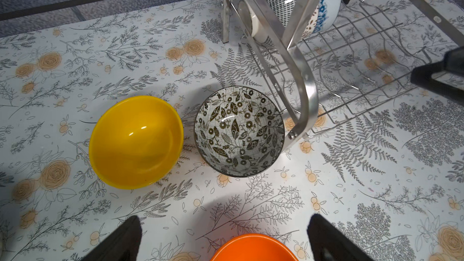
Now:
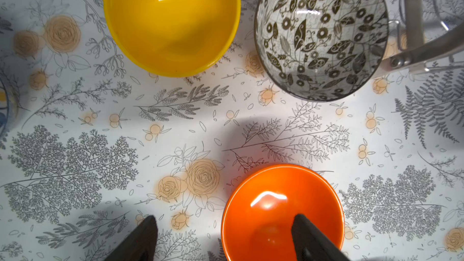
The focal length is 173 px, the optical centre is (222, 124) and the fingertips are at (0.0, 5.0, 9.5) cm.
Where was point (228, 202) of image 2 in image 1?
out of view
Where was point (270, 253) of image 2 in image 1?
out of view
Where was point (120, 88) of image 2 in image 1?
[101, 206]
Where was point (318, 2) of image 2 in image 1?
[238, 108]
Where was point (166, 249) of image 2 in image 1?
out of view
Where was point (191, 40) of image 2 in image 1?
[156, 153]
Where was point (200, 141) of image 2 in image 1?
[174, 235]
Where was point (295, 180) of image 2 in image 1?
[258, 249]
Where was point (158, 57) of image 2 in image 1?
[130, 174]
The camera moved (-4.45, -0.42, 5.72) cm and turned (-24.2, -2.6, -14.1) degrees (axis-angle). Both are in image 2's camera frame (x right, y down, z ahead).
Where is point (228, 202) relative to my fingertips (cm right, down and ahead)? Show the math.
Same point in image 1: out of view, so can't triangulate
Estimated depth ≈ 15.3 cm
Right of the camera ≈ 0.5 cm
Down from the camera ≈ 6.4 cm
From the fingertips = (right, down, depth) − fingertips = (0.5, 6.4, 15.3) − (0.0, 5.0, 9.5) = (0.5, 1.4, 5.8) cm
Is that point where the fingertips would close? no
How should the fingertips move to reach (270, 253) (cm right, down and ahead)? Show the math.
Same point in image 1: out of view, so can't triangulate
Estimated depth ≈ 19.7 cm
Right of the camera ≈ 5.4 cm
Down from the camera ≈ 13.8 cm
From the fingertips = (right, down, depth) − fingertips = (5.4, 13.8, 19.7) − (0.0, 5.0, 9.5) = (5.4, 8.8, 10.2) cm
Is that point where the fingertips would close? no
